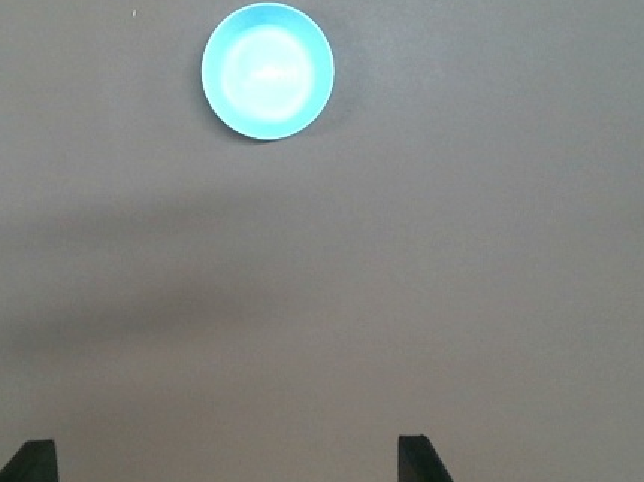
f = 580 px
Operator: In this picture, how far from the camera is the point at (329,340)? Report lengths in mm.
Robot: 616mm
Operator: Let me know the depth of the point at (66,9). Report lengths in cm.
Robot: 52.2cm
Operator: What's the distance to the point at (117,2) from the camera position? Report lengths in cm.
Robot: 52.7cm
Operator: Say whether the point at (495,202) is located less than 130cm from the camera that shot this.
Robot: yep
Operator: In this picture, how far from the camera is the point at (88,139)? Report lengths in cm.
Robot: 54.8cm
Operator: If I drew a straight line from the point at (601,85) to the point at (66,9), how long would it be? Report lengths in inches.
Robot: 20.7in
